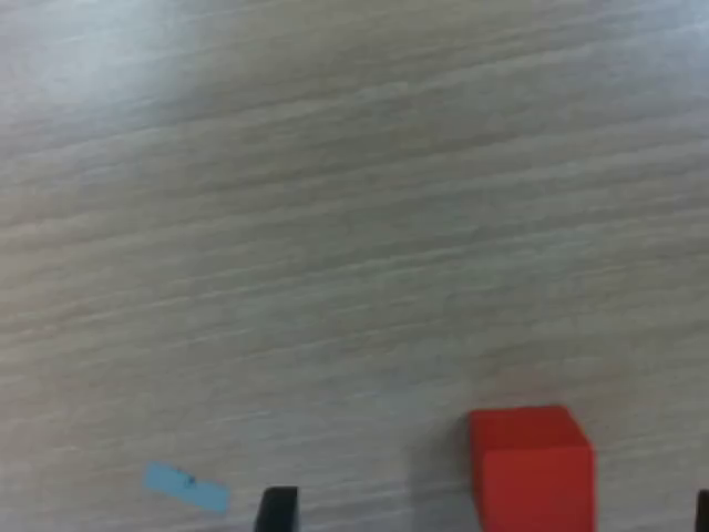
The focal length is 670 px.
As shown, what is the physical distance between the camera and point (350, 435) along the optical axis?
0.180 metres

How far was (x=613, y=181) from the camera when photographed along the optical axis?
0.548ft

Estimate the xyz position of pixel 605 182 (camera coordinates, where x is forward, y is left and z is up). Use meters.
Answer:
(0.167, -0.062, 0.021)

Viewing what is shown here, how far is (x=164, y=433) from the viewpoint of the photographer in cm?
18.0

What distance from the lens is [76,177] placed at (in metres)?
0.168

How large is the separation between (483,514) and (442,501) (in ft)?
0.083

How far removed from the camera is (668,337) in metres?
0.174

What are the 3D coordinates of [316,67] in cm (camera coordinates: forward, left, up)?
(16.3, 0.9, 4.8)

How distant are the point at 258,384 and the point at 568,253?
0.086 m

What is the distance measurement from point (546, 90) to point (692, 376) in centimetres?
8.2

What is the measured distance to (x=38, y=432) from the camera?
0.180 metres

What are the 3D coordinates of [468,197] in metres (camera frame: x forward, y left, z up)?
(0.168, -0.028, 0.017)

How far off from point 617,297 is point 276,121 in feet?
0.315

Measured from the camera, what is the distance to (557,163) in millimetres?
166

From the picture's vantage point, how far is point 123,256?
172mm

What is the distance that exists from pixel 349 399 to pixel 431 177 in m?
0.061

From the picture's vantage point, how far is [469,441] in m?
0.180
